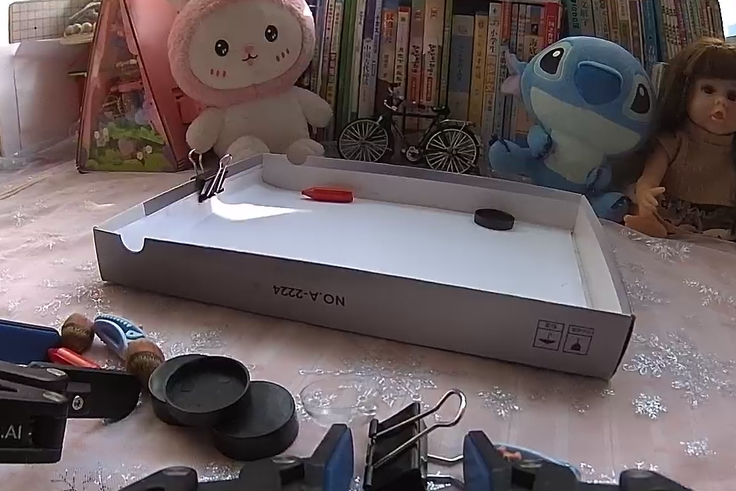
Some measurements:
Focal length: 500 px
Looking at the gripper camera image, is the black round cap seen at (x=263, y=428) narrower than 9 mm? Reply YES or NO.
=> NO
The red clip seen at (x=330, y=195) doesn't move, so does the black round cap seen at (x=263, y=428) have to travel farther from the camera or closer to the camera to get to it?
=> Farther
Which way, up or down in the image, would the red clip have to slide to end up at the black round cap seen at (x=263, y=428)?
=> Down
